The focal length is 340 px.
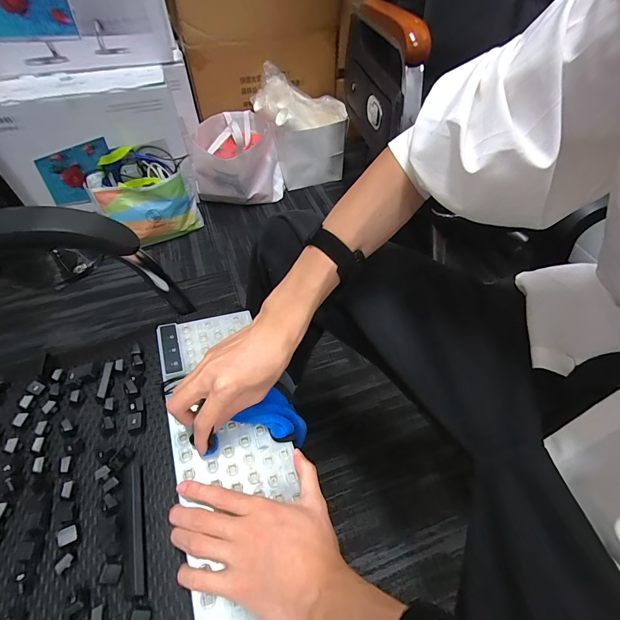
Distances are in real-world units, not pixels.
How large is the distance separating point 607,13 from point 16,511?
63.6 centimetres

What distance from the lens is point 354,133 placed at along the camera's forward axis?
145.7 cm

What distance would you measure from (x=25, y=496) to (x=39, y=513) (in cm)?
3.8

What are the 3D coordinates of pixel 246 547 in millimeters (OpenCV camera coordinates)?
(-56, 208, 295)

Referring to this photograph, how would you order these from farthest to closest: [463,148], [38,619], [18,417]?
1. [18,417]
2. [38,619]
3. [463,148]

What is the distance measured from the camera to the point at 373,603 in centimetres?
23.4

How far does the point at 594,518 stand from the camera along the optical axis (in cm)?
32.0

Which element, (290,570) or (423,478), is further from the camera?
(423,478)

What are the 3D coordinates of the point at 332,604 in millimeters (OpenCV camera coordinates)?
(17, 222, 255)

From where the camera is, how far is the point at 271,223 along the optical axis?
49.9 cm

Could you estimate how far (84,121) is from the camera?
1070 mm

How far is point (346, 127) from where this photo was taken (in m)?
1.38

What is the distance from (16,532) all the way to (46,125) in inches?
46.42

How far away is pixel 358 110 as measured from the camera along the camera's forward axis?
1.12m

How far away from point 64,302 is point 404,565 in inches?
47.98

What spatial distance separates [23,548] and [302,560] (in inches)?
10.38

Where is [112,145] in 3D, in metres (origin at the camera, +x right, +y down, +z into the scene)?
(-0.703, -0.585, 1.202)

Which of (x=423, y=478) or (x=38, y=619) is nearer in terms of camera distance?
(x=38, y=619)

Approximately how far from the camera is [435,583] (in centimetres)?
67.3

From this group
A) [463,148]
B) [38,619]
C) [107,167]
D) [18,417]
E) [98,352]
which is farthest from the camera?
[107,167]

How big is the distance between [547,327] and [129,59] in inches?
53.85

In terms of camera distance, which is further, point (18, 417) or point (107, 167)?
point (107, 167)

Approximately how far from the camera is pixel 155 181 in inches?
46.50
